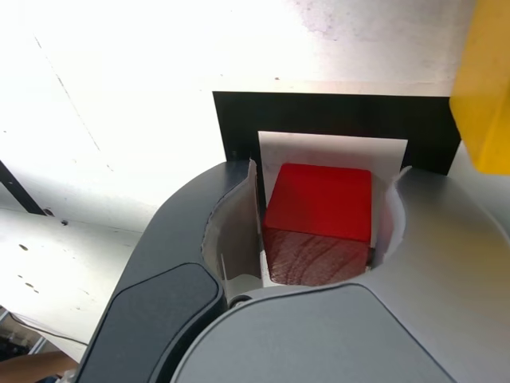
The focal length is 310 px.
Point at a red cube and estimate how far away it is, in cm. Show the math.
Position in the image: (317, 219)
Endpoints: (263, 222), (370, 230)
Span in pixels = √((370 − 263)² + (230 − 222)²) = 107 px
Real span ≈ 3.9 cm
Distance = focal length × real span ÷ span in pixels = 310 × 3.9 ÷ 107 = 11.3 cm
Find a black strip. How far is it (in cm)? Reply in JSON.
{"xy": [11, 183], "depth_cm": 23.0}
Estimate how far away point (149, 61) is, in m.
0.128
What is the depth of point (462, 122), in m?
0.091
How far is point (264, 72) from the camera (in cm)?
11.8
